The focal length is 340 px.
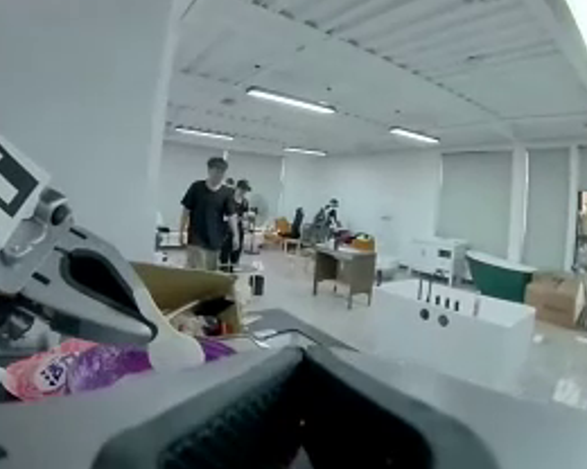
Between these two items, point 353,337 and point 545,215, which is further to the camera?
point 545,215

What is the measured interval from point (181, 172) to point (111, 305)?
5.516 m

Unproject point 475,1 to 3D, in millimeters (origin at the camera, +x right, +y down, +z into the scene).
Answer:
(922, -1151, 1333)

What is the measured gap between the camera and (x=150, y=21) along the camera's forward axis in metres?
1.368

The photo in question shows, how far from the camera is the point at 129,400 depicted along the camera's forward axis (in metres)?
0.078

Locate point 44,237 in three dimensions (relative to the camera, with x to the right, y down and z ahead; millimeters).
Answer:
(-181, 7, 219)

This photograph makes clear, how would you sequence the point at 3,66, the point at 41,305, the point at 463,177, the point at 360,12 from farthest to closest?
1. the point at 463,177
2. the point at 360,12
3. the point at 3,66
4. the point at 41,305

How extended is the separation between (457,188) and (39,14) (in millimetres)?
5795

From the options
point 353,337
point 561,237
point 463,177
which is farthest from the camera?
point 463,177

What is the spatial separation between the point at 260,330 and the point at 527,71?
3.363 meters

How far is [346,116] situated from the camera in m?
4.910

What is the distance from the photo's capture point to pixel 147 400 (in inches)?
3.09

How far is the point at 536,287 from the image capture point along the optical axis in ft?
13.021

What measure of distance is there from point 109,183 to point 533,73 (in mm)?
3719

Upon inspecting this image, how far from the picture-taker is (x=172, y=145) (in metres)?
5.293

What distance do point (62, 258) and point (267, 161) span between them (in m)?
5.876

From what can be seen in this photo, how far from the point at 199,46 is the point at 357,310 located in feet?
12.263

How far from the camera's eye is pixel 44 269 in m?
0.216

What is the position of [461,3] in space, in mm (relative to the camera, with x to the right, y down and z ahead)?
(1183, -1584, 1881)

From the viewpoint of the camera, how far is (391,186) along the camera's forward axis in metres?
5.999

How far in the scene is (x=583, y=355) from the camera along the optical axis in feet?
9.594

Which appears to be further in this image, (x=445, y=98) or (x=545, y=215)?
(x=545, y=215)

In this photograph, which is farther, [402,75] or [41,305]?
[402,75]
